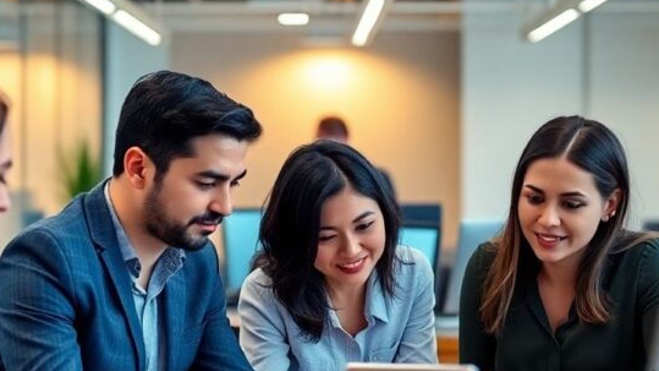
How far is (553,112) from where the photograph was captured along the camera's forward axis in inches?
451

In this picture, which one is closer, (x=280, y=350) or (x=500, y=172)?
(x=280, y=350)

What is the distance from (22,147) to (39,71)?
2.51 ft

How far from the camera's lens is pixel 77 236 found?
2.53m

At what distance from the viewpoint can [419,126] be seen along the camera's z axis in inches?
489

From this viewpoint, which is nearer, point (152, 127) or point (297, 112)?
point (152, 127)

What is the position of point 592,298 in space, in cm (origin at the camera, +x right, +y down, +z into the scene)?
(59, 25, 288)

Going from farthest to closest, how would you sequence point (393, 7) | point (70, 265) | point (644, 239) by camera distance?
point (393, 7), point (644, 239), point (70, 265)

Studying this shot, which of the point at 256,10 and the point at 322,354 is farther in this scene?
the point at 256,10

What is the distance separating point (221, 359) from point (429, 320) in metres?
0.56

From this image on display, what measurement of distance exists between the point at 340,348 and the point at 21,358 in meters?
0.87

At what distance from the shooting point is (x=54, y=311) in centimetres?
241

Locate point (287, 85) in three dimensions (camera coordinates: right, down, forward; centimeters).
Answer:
(-40, -97, 1250)

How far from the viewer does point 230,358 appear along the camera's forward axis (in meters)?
2.82

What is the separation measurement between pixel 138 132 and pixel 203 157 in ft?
0.51

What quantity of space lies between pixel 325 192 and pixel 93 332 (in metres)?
0.68

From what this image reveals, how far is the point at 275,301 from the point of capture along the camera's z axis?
9.85ft

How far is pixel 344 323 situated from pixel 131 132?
0.72 m

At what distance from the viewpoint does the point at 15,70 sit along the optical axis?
379 inches

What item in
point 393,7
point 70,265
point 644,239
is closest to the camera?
point 70,265

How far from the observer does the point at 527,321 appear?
9.77 feet

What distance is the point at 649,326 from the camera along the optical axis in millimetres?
2811

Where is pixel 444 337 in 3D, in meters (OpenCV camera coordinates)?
(0.45, 0.59, 4.94)
